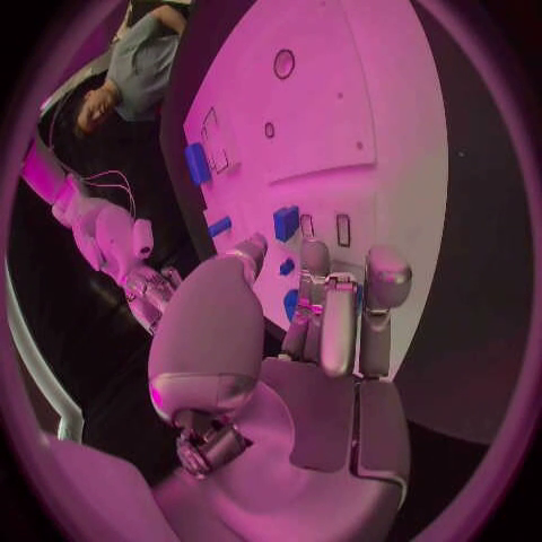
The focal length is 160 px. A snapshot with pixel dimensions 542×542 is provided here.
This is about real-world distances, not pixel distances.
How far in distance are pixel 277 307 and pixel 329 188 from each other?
208 mm

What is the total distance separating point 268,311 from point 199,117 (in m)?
0.33

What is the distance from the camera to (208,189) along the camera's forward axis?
0.27 meters

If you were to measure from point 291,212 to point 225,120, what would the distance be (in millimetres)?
133

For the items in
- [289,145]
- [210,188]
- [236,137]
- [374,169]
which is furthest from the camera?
[210,188]

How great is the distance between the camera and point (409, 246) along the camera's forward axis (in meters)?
0.09

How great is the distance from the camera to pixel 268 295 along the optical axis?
11.39 inches

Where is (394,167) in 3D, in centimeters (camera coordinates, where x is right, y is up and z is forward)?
(8.1, 5.6, 7.5)

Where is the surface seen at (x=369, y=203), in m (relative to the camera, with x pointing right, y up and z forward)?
(0.070, 0.040, 0.096)

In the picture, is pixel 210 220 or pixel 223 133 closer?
pixel 223 133

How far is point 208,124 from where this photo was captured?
6.42 inches

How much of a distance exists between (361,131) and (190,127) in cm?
31.3

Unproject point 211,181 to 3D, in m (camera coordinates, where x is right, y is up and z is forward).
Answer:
(-0.114, 0.132, 0.250)

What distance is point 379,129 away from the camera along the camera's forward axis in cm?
7.1

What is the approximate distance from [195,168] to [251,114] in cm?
14.5

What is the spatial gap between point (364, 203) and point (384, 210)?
16mm

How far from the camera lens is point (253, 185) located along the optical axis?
180 millimetres

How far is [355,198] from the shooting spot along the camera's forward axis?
0.10m

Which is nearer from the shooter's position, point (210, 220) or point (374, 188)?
point (374, 188)

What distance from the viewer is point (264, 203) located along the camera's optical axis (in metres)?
0.18

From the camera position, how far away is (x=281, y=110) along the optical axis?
0.344ft

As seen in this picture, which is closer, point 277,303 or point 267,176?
point 267,176

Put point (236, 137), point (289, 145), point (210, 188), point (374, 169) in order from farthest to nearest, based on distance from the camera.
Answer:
point (210, 188) → point (236, 137) → point (289, 145) → point (374, 169)
